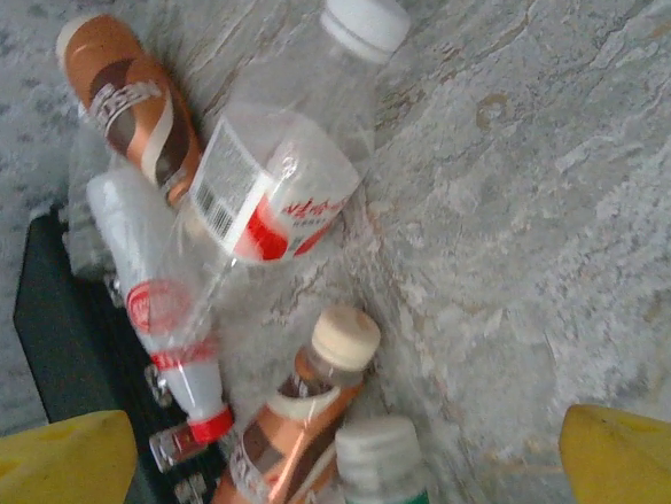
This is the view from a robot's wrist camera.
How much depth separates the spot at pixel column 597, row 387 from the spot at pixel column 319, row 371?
~5.3 cm
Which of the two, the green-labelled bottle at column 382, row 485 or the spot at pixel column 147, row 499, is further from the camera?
The spot at pixel column 147, row 499
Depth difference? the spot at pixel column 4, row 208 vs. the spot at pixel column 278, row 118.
~24.9 cm
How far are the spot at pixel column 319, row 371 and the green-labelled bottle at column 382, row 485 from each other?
~5.8 cm
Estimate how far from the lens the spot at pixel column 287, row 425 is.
~22.4 cm
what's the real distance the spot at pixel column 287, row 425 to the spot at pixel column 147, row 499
~17.8 cm
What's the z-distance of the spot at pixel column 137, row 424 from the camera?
~34.1 cm
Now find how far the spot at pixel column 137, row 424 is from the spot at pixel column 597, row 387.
~31.7 cm
